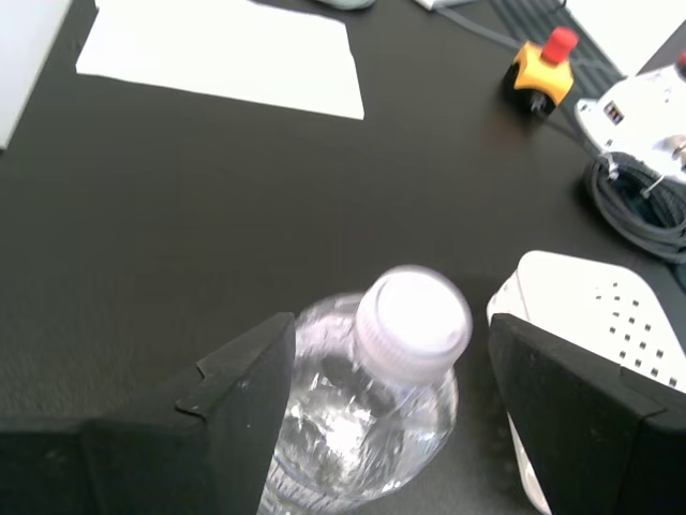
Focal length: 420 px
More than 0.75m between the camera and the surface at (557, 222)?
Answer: No.
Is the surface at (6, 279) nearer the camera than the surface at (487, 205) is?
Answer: Yes.
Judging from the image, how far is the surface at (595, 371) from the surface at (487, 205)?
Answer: ~0.415m
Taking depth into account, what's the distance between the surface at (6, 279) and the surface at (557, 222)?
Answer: Straight line: 0.517m.
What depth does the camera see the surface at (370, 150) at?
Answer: Estimated at 0.460m.
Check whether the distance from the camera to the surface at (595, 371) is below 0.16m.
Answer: Yes.
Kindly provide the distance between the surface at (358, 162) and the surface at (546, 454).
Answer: 0.390m
